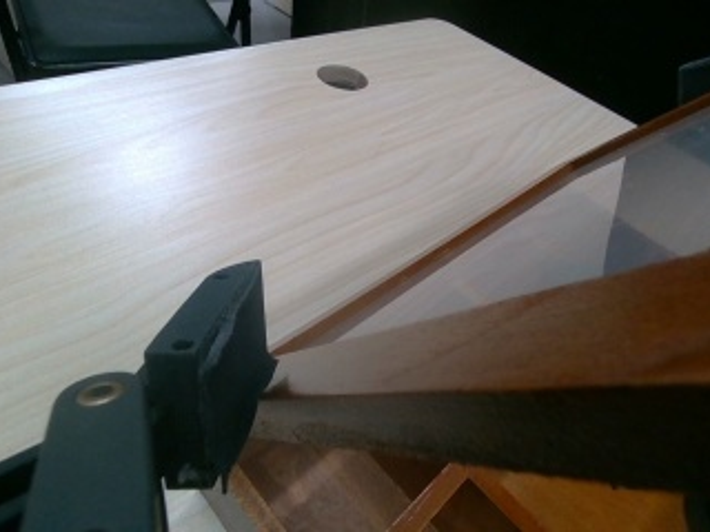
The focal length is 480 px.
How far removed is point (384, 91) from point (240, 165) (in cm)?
18.5

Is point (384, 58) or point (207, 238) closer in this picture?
point (207, 238)

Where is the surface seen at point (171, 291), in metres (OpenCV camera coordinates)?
(-0.096, 0.013, 0.251)

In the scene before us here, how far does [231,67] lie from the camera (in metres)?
0.428

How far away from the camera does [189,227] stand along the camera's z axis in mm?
284

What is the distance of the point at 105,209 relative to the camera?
0.281 meters

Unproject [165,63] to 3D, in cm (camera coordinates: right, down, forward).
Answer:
(-16.4, -17.5, 41.1)

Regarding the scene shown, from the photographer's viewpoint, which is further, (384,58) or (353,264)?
(384,58)

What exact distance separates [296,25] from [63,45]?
2.341 feet

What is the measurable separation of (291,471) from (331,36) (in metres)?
0.463

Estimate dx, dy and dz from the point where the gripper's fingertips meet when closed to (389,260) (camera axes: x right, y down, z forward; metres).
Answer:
(0.011, -0.010, 0.185)

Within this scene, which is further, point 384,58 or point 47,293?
point 384,58

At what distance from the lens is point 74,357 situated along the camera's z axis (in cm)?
21.5

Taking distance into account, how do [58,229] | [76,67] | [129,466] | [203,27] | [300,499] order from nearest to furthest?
1. [129,466]
2. [300,499]
3. [58,229]
4. [76,67]
5. [203,27]

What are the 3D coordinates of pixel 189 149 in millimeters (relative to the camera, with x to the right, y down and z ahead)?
(-116, -82, 335)

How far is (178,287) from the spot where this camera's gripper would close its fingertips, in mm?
175

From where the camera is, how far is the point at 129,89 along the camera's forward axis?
14.65 inches

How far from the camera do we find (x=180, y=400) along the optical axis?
7.0 centimetres

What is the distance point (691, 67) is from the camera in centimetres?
23.5

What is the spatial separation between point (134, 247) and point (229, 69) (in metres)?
0.227

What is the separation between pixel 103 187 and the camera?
293mm

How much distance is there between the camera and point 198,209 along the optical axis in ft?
0.969

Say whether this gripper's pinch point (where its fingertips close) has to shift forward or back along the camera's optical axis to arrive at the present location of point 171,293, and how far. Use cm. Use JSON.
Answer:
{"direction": "forward", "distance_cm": 13.8}

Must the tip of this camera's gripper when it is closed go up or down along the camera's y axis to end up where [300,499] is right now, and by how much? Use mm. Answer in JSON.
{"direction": "down", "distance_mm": 87}

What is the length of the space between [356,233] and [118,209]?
0.472 feet

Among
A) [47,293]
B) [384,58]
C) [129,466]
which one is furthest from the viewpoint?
[384,58]

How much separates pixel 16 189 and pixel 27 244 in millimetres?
49
